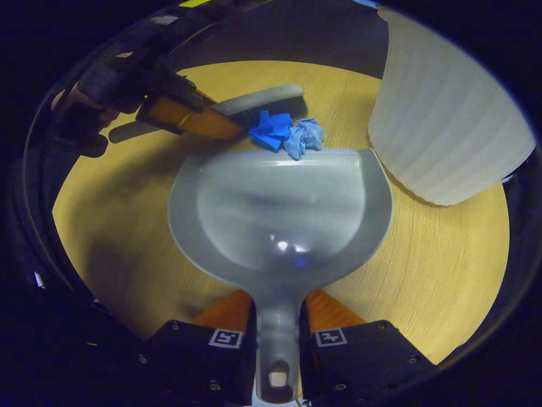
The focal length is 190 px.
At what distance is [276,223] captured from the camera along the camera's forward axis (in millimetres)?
169

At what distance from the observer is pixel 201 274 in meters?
0.166

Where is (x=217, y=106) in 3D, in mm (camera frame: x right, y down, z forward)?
(-63, -128, 176)

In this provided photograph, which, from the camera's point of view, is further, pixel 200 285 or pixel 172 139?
pixel 172 139

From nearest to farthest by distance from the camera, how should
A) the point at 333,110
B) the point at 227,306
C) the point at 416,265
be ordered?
the point at 227,306 → the point at 416,265 → the point at 333,110

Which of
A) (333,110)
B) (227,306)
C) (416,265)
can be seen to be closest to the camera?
(227,306)

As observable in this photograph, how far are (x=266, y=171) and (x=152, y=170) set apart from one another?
0.181m

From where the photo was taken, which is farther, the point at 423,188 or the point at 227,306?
the point at 423,188

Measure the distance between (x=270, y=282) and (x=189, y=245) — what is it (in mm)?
77

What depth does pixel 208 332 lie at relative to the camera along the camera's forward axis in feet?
0.215

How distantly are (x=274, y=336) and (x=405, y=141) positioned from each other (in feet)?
0.732

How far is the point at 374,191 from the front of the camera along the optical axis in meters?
0.157

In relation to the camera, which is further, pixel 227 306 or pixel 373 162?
pixel 373 162

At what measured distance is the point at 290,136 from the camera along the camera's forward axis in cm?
19.2

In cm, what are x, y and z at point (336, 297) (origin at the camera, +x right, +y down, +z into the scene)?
(6.3, 10.4, 14.6)

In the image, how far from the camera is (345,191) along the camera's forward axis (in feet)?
0.569

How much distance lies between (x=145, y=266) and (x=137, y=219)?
2.94 inches

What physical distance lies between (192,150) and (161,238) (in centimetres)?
14.6

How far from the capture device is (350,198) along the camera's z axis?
6.71 inches

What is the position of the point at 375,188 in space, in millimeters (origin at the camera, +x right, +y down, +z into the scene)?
(103, -17, 157)

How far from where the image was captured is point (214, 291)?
0.157m

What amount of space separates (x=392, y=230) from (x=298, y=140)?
15.5cm

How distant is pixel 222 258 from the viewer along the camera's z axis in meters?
0.154
